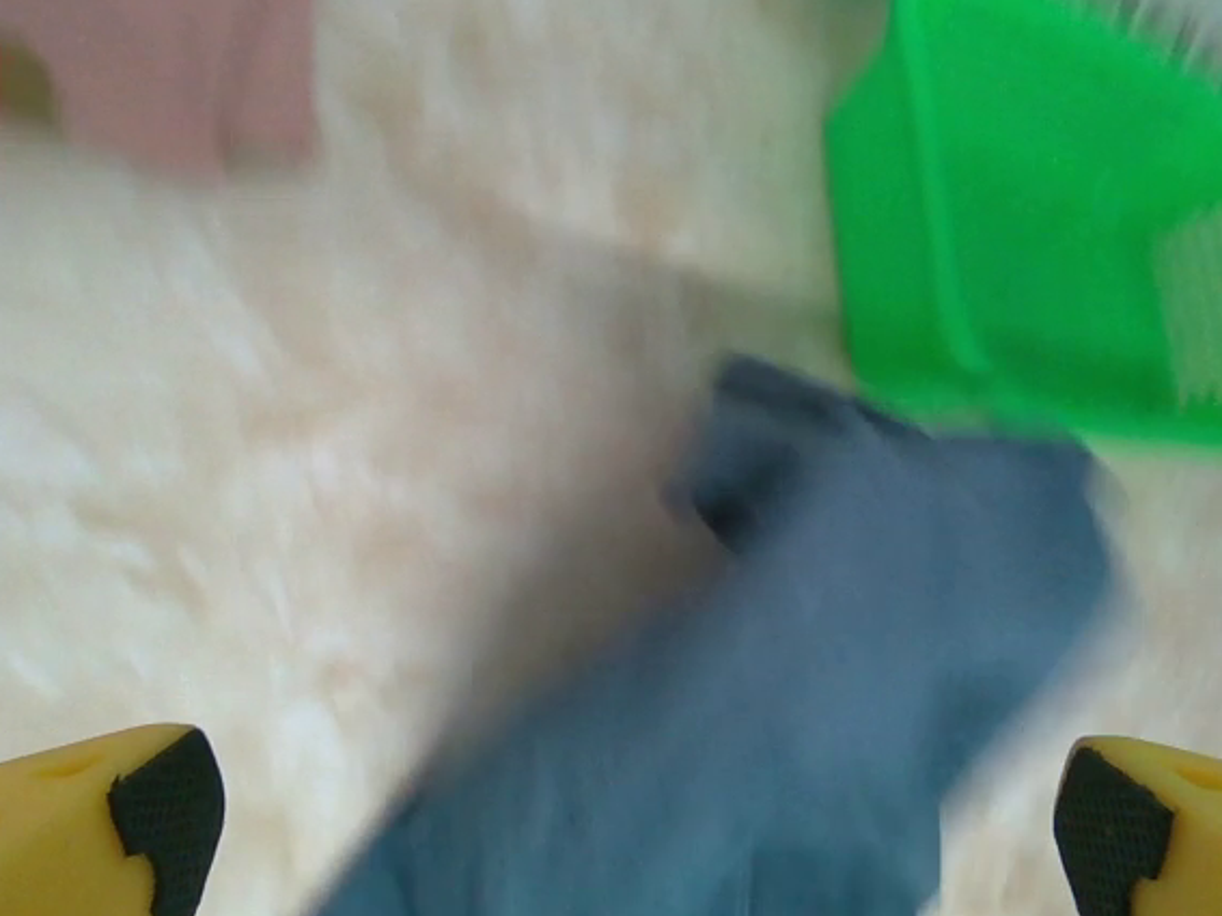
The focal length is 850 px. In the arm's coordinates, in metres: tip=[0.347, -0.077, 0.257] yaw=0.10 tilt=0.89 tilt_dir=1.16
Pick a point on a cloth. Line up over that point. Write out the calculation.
Cloth: at (714, 807)
Spot straight below the gripper: (273, 731)
Gap right in the image ~ 0.111 m
Gap up in the image ~ -0.019 m
Image right, in the arm's axes = (cos(yaw), sin(yaw)) = (cos(0.10), sin(0.10)) = (0.995, 0.100)
Image up, in the arm's axes = (-sin(yaw), cos(yaw)) = (-0.100, 0.995)
Move = gap right * image right + gap up * image up = 0.111 * (0.995, 0.100) + (-0.019) * (-0.100, 0.995) = (0.112, -0.008) m
Goal = tip + move = (0.347, -0.077) + (0.112, -0.008) = (0.459, -0.085) m
Distance to move = sqrt(0.112**2 + (-0.008)**2) = 0.112 m
Lined up to begin with (within 0.02 m)? 0.112 >= 0.02, so no
